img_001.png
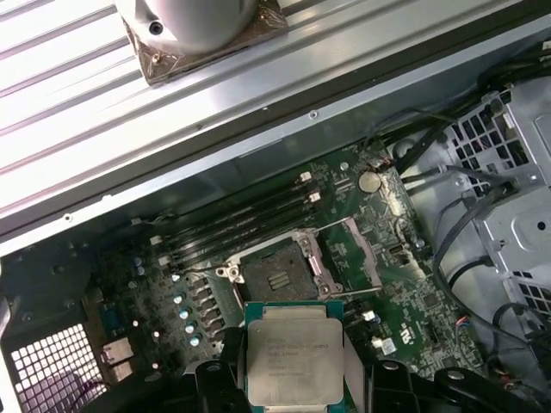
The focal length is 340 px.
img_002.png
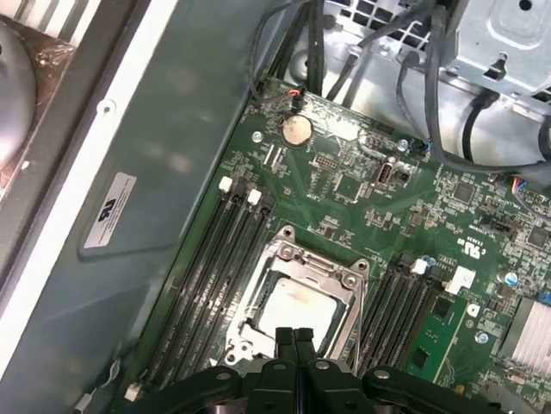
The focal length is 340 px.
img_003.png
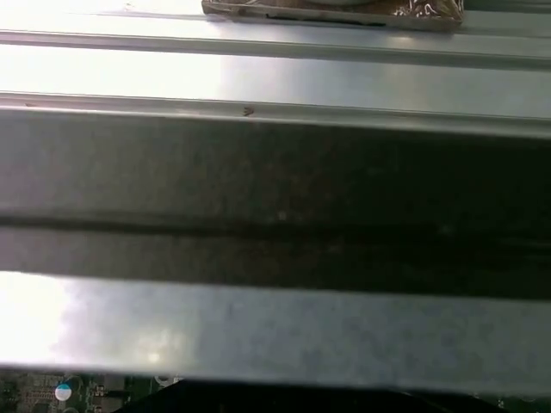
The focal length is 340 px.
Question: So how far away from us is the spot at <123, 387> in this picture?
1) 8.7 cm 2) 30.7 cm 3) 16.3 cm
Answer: 3

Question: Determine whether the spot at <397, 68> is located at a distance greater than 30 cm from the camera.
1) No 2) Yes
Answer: 1

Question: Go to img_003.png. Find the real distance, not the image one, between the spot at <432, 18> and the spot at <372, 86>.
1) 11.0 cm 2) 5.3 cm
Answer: 2

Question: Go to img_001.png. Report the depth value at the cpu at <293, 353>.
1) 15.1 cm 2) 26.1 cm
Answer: 1

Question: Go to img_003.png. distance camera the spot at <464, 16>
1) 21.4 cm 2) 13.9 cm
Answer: 1

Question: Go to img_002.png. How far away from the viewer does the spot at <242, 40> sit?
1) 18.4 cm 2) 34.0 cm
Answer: 1

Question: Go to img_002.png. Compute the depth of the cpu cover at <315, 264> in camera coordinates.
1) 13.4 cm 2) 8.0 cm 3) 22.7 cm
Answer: 3

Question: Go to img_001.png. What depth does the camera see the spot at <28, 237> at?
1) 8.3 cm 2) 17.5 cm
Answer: 2

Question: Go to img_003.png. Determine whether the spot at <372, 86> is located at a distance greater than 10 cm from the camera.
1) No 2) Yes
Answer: 2

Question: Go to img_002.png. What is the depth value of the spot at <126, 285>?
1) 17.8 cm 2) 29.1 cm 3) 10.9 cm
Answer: 1

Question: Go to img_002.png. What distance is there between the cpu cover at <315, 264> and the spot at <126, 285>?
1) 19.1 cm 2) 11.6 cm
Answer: 2

